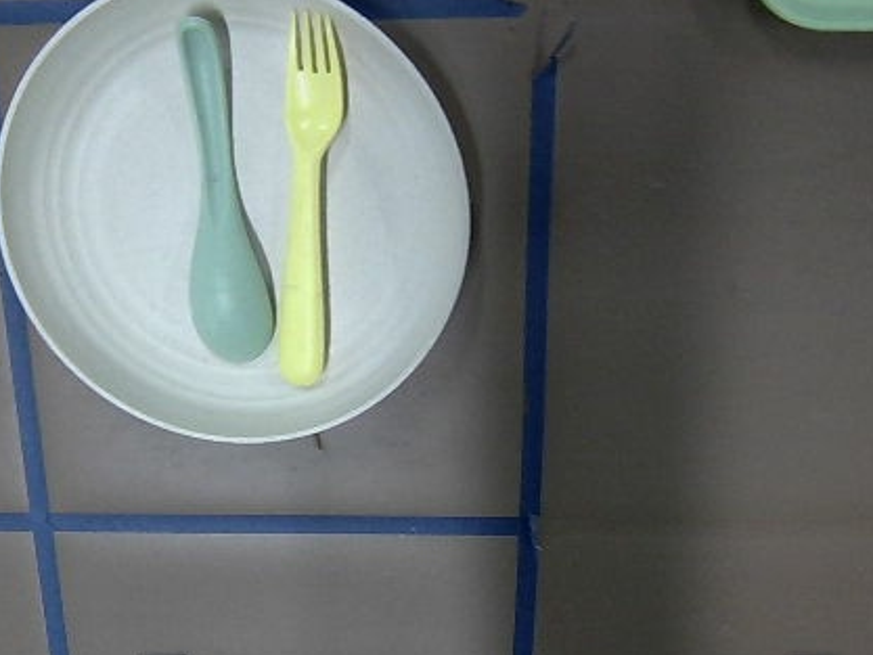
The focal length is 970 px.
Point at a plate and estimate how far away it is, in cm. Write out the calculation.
Pixel: (99, 145)
Endpoints: (58, 31), (404, 378)
Apparent span = sqrt((404 - 58)**2 + (378 - 31)**2) = 490 px
Physical span ~ 20.3 cm
Distance from the camera = focal length * physical span / apparent span = 970 * 20.3 / 490 = 40.2 cm
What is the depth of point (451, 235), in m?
0.430
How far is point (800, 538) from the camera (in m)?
0.470
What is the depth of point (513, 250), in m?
0.436
